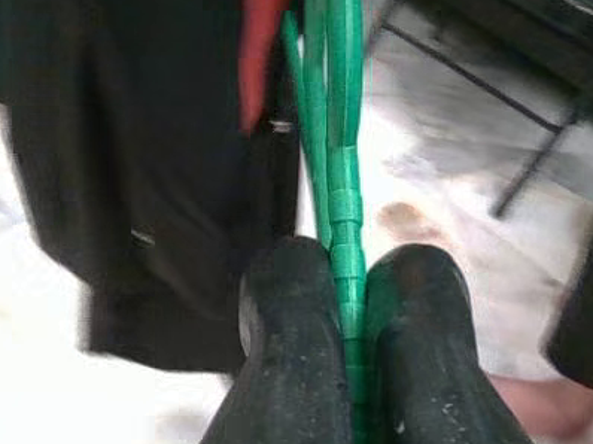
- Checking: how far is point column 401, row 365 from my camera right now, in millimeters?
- 68 millimeters
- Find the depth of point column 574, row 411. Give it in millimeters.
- 846 millimeters
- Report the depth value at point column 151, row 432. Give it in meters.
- 0.771 meters
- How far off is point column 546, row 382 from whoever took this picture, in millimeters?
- 873 millimeters
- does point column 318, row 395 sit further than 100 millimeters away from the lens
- no
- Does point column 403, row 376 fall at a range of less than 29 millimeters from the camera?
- no
